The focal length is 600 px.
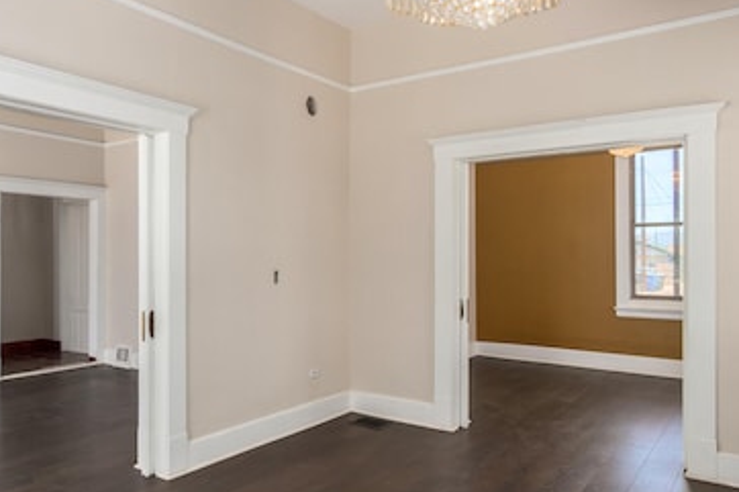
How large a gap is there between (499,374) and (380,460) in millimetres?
3280

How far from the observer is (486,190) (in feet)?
27.5

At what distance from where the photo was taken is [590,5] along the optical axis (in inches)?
167

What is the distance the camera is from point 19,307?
8.40 metres

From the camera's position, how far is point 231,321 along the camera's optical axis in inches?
160

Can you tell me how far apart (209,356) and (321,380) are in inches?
49.6

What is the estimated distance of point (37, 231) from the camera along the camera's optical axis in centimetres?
870

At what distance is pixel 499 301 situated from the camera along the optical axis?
8202mm

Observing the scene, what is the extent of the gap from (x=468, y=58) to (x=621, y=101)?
3.80 ft

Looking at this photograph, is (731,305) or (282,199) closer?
(731,305)

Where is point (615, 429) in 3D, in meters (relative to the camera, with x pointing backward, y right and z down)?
(-4.85, 1.87, 1.42)

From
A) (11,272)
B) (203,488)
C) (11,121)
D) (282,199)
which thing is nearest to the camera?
(203,488)

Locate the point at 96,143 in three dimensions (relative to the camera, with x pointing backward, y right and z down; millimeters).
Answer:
(-7217, -3421, -1277)

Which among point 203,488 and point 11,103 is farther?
point 203,488

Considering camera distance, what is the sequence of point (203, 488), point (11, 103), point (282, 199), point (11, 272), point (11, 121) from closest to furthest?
point (11, 103) < point (203, 488) < point (282, 199) < point (11, 121) < point (11, 272)

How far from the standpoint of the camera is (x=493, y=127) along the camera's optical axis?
4594 mm

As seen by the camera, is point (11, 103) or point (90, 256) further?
point (90, 256)

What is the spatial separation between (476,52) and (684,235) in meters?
1.94

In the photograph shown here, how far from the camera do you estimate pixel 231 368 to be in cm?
406

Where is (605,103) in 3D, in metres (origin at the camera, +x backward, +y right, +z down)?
(-4.20, 1.54, -0.95)

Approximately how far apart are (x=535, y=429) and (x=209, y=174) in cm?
316

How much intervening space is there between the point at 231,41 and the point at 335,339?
2509mm

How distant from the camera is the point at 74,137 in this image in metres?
6.97
